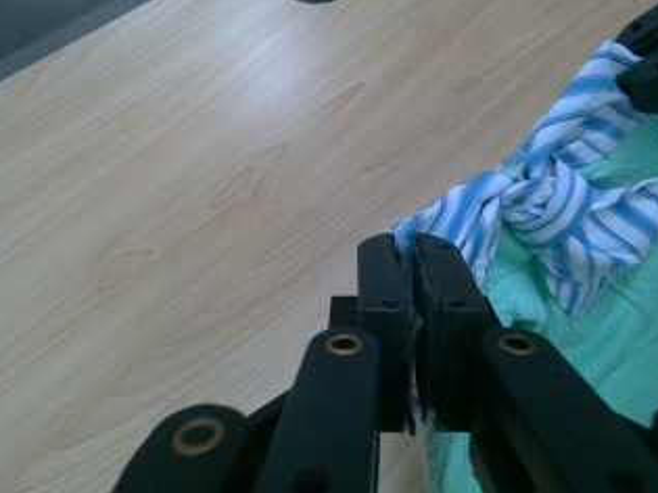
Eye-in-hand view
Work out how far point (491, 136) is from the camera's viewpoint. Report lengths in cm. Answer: 27
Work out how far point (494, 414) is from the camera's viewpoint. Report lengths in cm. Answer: 7
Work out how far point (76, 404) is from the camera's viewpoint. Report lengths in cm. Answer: 21
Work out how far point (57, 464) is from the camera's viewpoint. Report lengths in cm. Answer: 20
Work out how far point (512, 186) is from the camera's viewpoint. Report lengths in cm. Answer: 11
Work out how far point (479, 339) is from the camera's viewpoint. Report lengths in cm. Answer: 7
